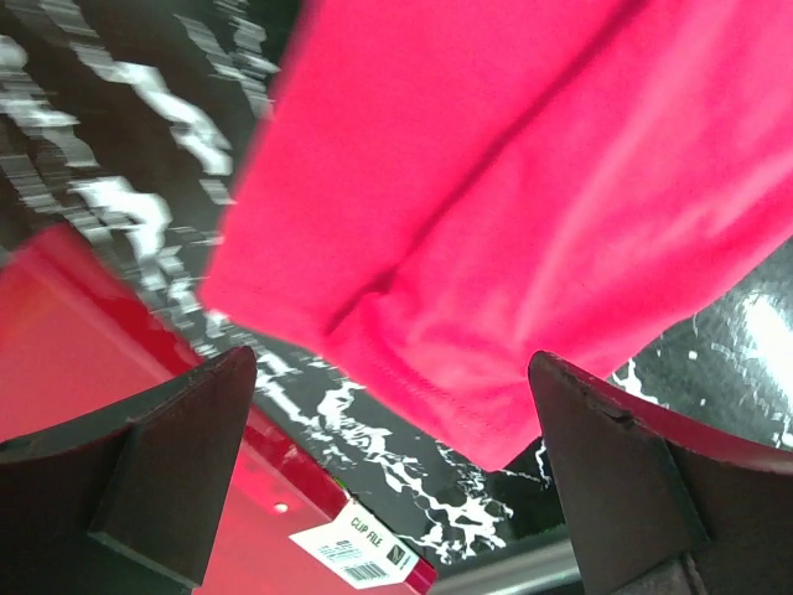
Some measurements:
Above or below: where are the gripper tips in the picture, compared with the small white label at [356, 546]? Above.
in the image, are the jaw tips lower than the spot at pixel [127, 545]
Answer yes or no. No.
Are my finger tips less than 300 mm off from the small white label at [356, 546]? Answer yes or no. Yes.
